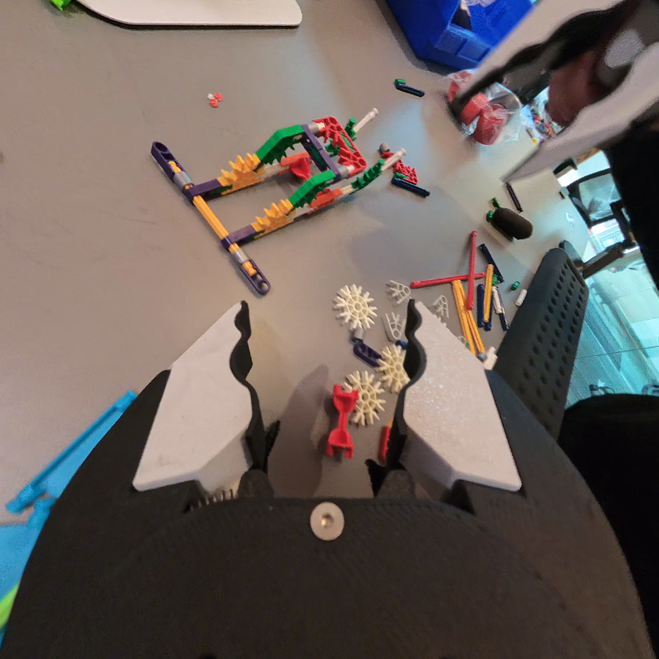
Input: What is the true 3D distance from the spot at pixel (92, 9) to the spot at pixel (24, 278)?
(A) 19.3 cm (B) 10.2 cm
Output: A
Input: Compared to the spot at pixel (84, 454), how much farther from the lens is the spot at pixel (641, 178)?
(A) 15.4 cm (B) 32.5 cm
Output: A
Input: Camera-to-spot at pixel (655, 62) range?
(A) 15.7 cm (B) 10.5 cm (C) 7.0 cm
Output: A
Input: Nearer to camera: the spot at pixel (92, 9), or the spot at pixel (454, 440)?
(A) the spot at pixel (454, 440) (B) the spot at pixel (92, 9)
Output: A
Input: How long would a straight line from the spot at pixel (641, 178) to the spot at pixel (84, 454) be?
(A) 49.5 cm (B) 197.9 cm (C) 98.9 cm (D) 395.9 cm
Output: A
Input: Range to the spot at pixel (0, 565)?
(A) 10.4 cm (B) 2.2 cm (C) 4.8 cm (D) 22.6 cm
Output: A
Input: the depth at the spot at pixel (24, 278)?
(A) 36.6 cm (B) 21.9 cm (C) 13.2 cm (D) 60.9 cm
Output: C
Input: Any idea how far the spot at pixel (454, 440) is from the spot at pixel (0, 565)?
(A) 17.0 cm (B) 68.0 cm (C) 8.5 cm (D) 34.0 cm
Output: A
